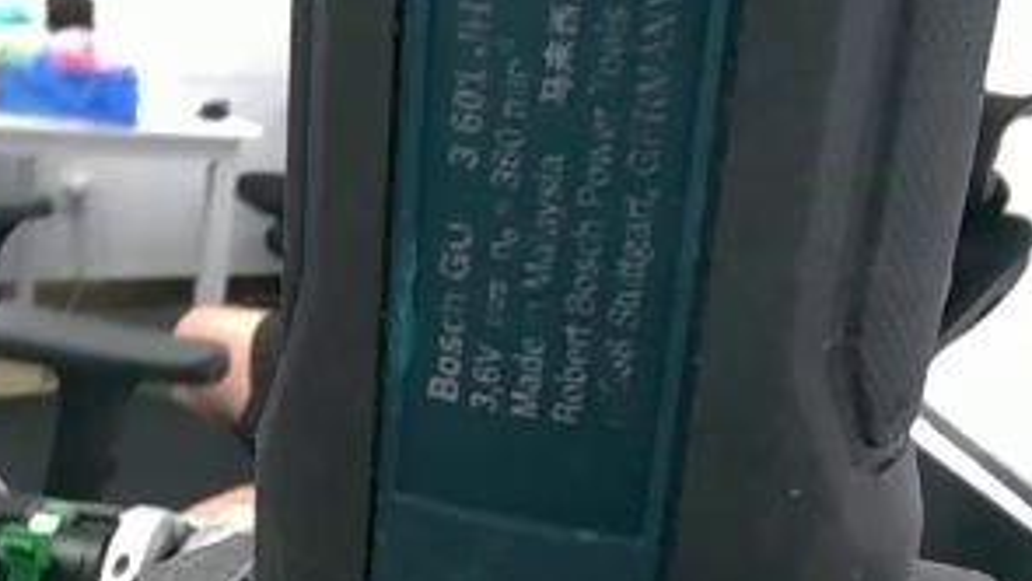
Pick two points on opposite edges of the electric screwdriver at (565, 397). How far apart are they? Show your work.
Actual span ~ 3.2 cm
Endpoints: (278, 380), (910, 419)
Span in pixels = sqrt((910 - 278)**2 + (419 - 380)**2) = 633 px
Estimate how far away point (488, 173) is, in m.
0.063
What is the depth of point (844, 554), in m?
0.070
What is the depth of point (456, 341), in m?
0.065
